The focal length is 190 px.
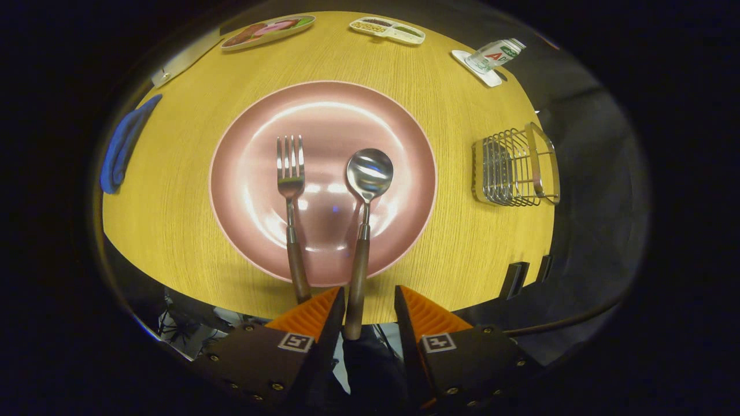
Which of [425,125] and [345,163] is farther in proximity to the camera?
[425,125]

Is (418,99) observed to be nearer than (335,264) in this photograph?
No

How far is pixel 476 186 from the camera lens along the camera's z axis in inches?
8.55

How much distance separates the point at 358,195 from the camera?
168 mm

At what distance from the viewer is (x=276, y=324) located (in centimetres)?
7.6

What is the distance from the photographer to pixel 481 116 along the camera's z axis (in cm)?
24.5

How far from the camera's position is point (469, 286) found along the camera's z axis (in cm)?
22.9

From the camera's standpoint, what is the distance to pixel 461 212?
8.67 inches

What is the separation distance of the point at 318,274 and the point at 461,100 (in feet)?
1.133

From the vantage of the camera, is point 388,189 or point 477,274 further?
point 477,274

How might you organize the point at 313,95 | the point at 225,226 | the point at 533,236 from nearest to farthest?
the point at 225,226, the point at 313,95, the point at 533,236

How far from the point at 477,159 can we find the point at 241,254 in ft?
0.951

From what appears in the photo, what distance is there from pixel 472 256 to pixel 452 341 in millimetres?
192

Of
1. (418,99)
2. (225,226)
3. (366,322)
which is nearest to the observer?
(225,226)

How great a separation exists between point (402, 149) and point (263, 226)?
0.509 feet

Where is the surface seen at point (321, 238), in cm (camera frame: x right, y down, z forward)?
(-4.7, 2.3, 16.0)

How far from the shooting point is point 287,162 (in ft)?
0.493

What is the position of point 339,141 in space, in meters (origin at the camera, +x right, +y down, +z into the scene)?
(-0.033, -0.081, 0.166)

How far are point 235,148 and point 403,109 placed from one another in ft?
0.538

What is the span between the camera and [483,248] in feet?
0.769

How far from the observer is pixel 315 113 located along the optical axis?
0.155 meters

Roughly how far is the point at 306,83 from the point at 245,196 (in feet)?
0.439

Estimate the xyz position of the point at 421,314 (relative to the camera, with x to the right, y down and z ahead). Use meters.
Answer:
(0.028, 0.068, 0.097)
